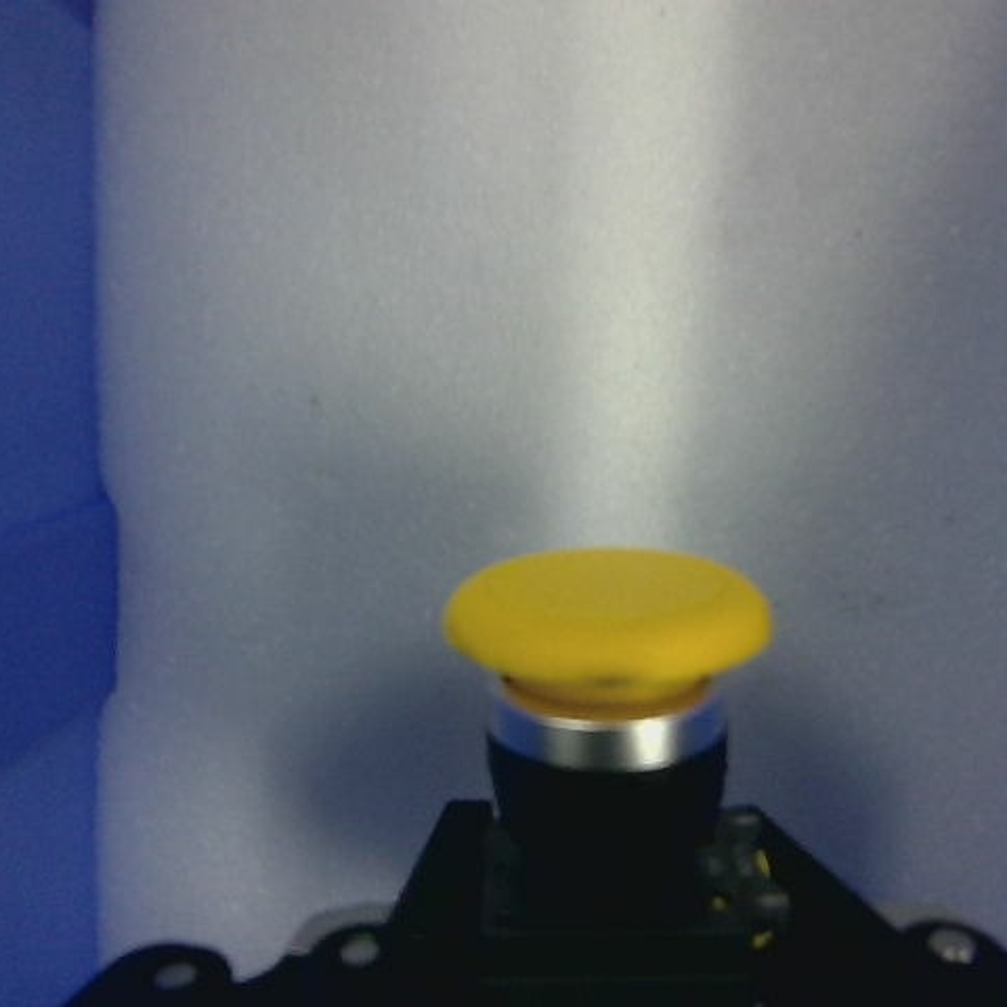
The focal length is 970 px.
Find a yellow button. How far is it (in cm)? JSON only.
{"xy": [590, 628], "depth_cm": 12.6}
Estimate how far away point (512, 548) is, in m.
0.170
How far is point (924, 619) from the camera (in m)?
0.168
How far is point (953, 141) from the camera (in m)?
0.155
